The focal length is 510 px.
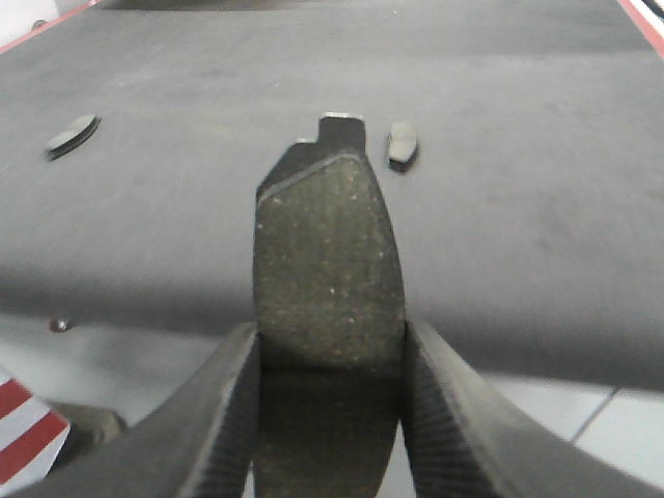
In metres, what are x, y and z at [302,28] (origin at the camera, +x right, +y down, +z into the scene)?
(-0.061, -0.427, 1.078)

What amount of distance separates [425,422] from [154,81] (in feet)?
3.03

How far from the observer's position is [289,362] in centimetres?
11.9

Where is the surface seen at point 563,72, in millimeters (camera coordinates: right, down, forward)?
(363, -251, 807)

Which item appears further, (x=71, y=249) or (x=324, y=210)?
(x=71, y=249)

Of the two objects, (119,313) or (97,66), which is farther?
(97,66)

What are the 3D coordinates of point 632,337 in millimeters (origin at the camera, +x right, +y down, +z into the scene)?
(249, 87, 429)

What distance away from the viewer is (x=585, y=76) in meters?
0.79

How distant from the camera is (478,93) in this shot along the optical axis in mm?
769

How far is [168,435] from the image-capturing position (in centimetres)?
7.5

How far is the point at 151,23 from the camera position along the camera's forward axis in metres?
1.18

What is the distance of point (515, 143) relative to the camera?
25.54 inches

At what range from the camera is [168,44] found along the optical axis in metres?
1.06

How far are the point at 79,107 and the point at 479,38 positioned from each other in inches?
27.99

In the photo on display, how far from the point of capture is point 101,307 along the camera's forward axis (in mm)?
530

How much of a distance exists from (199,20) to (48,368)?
0.88m

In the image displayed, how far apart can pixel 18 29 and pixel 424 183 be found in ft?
3.64

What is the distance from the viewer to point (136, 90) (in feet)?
2.88

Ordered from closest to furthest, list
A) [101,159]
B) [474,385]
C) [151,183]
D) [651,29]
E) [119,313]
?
[474,385] → [119,313] → [151,183] → [101,159] → [651,29]

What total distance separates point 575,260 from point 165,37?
94.7cm

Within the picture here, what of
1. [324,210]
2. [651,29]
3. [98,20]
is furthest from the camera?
[98,20]

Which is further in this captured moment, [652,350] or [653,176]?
[653,176]

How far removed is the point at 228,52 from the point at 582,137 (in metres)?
0.66
